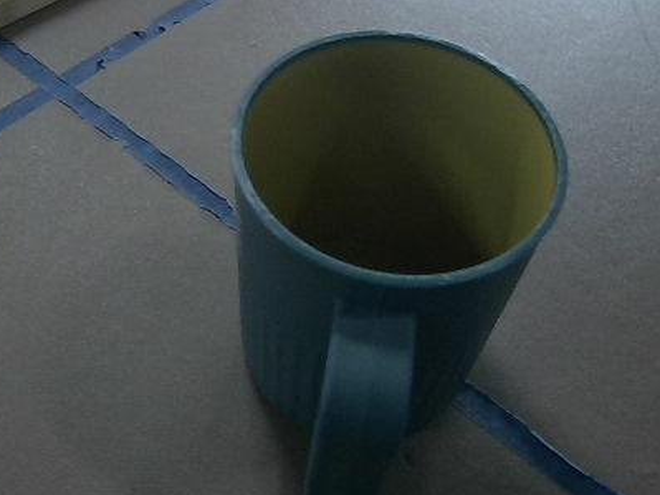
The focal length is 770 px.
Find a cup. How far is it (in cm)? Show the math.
Location: (397, 163)
Edges: (265, 397), (461, 47)
Apparent size = √((461 - 265)² + (397 - 47)²) = 401 px
Actual size ≈ 11.9 cm
Distance from the camera = focal length × actual size / apparent size = 770 × 11.9 / 401 = 22.9 cm
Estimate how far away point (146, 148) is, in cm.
30.7
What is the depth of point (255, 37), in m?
0.36
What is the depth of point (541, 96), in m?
0.35
